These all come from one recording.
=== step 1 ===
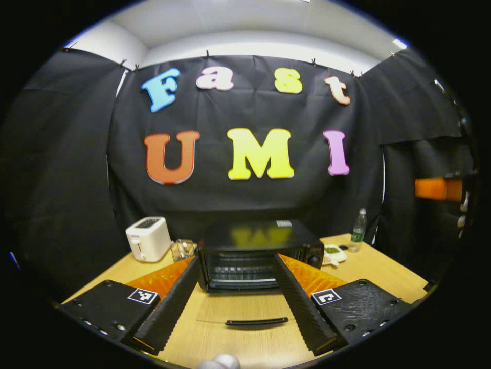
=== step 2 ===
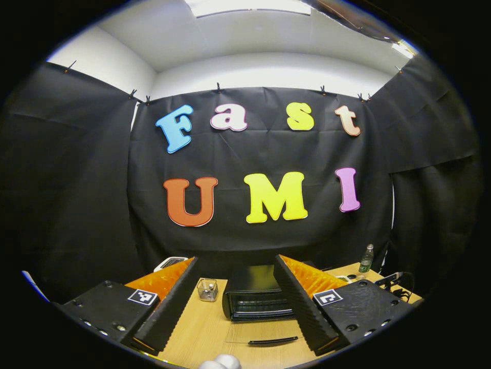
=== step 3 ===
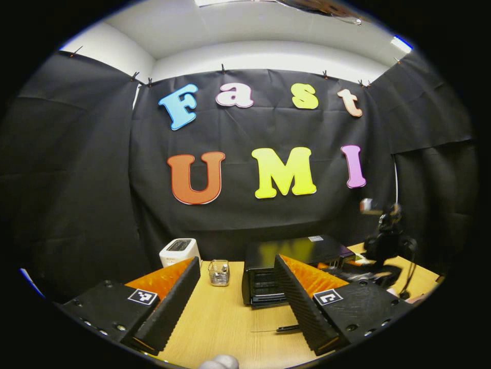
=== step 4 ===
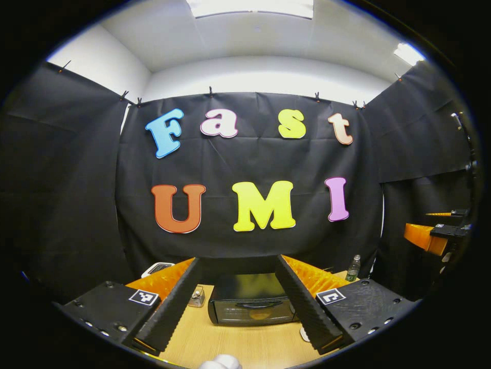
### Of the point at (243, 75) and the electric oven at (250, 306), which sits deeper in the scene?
The point at (243, 75).

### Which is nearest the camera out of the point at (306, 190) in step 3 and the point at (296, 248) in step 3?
The point at (296, 248) in step 3.

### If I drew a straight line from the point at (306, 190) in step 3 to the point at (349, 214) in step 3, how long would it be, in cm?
32.7 centimetres.

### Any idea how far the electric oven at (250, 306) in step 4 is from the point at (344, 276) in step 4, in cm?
63.5 centimetres.

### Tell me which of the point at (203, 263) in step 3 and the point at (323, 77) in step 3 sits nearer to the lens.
The point at (203, 263) in step 3.

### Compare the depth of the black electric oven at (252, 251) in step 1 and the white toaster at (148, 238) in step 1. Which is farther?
The white toaster.

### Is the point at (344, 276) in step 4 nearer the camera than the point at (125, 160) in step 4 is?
Yes.

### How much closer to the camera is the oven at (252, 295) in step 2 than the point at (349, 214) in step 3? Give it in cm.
44.0 centimetres.

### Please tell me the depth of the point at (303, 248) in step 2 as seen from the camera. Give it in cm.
74.4 centimetres.

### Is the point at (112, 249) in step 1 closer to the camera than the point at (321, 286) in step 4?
No.

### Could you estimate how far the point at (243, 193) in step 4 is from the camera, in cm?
80.8 centimetres.

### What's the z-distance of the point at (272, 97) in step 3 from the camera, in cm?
82.9 centimetres.

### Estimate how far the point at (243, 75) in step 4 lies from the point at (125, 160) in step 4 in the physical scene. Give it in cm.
117.2 centimetres.

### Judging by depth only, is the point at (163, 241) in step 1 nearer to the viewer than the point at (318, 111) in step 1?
Yes.

